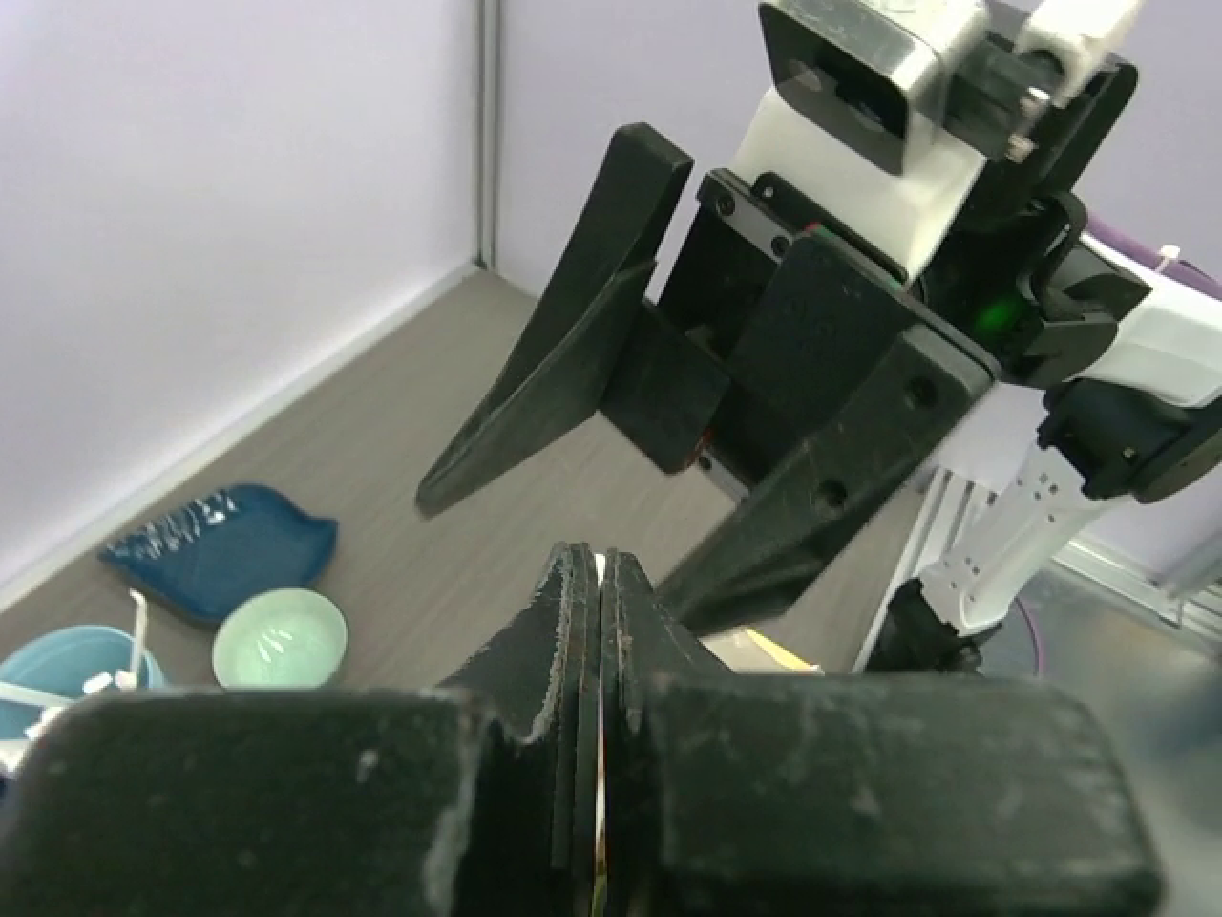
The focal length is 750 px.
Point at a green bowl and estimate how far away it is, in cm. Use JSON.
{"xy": [287, 635], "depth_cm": 67.9}
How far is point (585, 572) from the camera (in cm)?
12.3
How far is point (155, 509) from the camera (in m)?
0.78
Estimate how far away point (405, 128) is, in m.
0.90
